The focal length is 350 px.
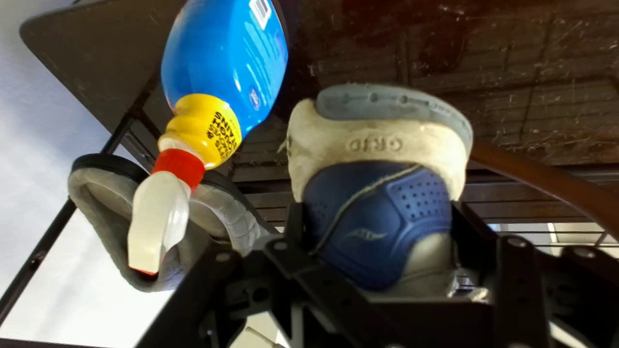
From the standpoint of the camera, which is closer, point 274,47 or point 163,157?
point 163,157

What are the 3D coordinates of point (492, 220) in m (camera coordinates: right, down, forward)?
(0.324, 0.079, 0.636)

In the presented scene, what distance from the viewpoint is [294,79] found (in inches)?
17.49

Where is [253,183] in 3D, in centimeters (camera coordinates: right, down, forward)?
(-6.2, 0.8, 38.3)

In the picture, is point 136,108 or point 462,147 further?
point 136,108

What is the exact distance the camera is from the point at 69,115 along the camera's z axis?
2.545 ft

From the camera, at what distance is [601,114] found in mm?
419

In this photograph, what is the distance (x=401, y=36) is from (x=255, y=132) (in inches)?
10.21

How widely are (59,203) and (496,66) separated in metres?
0.842

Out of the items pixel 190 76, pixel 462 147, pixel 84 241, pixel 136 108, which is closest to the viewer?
pixel 462 147

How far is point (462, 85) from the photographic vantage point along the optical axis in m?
0.413

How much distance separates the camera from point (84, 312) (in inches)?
32.35

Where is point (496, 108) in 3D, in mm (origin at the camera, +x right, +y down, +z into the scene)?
(227, -83, 435)

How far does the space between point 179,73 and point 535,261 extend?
10.58 inches

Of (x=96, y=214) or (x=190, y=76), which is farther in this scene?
(x=96, y=214)

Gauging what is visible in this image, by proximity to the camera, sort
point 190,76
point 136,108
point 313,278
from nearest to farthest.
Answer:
point 313,278 < point 190,76 < point 136,108

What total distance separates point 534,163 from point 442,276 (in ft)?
0.635

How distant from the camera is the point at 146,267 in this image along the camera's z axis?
25.1 cm

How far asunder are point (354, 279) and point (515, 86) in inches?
14.83

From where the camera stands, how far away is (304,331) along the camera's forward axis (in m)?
0.104

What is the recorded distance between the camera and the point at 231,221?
34.4 centimetres

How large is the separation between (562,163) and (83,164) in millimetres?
586

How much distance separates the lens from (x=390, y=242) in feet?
0.429
